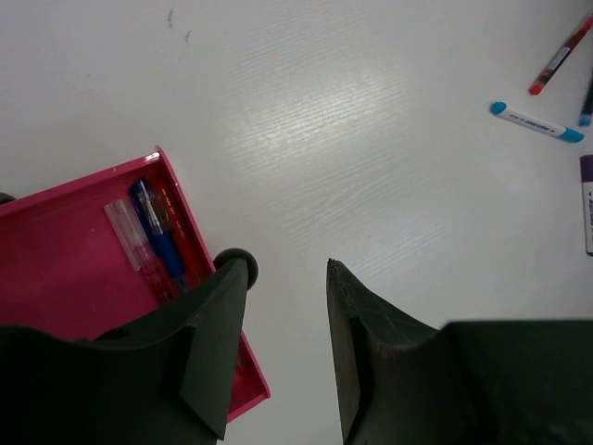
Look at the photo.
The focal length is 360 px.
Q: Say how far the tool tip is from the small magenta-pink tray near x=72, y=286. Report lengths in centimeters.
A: 14.2 cm
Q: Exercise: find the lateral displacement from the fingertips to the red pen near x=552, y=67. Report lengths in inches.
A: Right by 10.8 in
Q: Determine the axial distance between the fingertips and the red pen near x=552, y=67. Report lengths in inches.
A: 11.1 in
